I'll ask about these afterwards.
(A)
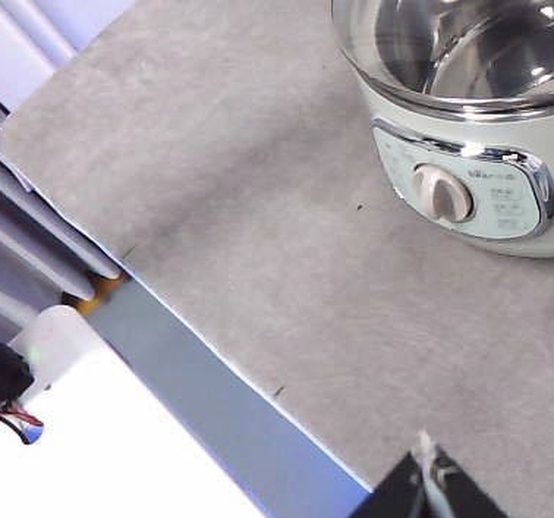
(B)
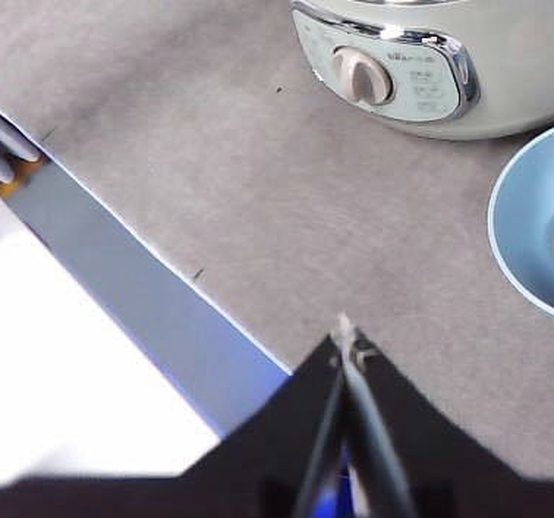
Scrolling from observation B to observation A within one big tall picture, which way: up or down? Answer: up
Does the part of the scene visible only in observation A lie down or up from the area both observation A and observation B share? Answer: up
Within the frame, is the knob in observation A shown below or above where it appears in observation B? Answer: below
